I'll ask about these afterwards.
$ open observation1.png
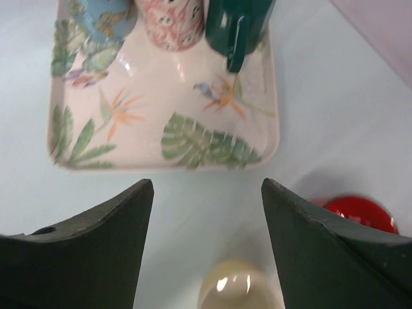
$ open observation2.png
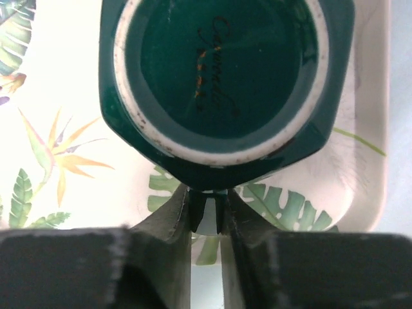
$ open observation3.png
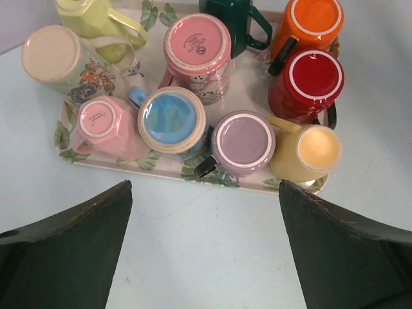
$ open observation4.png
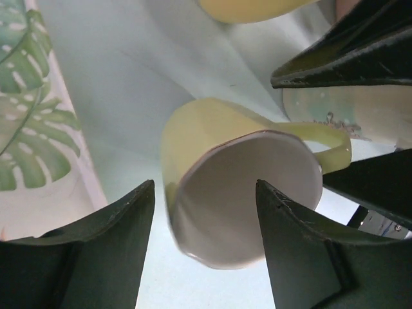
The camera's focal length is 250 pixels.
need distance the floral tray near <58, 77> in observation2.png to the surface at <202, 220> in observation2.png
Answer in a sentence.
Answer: The real-world distance between the floral tray near <58, 77> in observation2.png and the surface at <202, 220> in observation2.png is approximately 145 mm.
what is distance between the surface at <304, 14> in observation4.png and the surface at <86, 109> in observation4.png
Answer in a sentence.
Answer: The Euclidean distance from the surface at <304, 14> in observation4.png to the surface at <86, 109> in observation4.png measures 228 mm.
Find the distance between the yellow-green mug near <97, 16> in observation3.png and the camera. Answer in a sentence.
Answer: The yellow-green mug near <97, 16> in observation3.png has a depth from the camera of 351 mm.
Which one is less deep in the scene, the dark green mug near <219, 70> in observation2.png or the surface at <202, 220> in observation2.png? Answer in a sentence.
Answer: When the dark green mug near <219, 70> in observation2.png and the surface at <202, 220> in observation2.png are compared by distance to the camera, the closer is the dark green mug near <219, 70> in observation2.png.
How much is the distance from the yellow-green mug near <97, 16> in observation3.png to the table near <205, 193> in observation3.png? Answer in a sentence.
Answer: From the yellow-green mug near <97, 16> in observation3.png to the table near <205, 193> in observation3.png it is 303 mm.
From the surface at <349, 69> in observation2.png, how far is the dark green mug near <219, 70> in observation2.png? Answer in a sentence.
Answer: The distance from the surface at <349, 69> in observation2.png to the dark green mug near <219, 70> in observation2.png is 118 mm.
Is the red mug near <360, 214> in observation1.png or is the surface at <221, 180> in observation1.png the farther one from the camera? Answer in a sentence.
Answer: Out of the red mug near <360, 214> in observation1.png and the surface at <221, 180> in observation1.png, the one further from the camera is the surface at <221, 180> in observation1.png.
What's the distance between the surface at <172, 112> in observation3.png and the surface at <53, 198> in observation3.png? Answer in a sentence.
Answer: The distance from the surface at <172, 112> in observation3.png to the surface at <53, 198> in observation3.png is 272 mm.
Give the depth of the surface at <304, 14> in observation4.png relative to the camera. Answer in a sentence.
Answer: The surface at <304, 14> in observation4.png lies at roughly 254 mm from the camera.
